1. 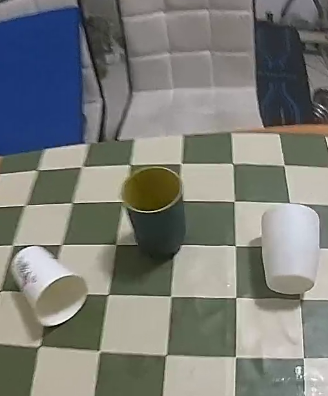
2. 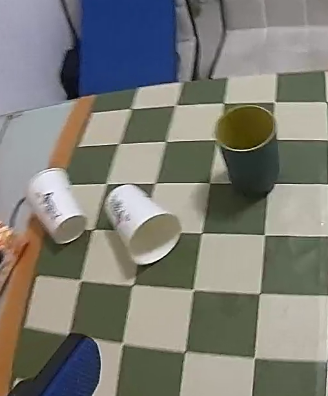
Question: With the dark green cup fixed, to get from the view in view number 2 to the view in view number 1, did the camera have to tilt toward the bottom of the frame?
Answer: no

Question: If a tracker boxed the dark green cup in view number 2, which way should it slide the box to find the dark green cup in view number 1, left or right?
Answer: left

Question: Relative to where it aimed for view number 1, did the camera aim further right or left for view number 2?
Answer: left

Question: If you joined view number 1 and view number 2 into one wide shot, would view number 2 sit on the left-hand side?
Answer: yes

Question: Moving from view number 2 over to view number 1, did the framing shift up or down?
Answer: up

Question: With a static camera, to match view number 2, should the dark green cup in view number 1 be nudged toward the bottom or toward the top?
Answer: toward the top

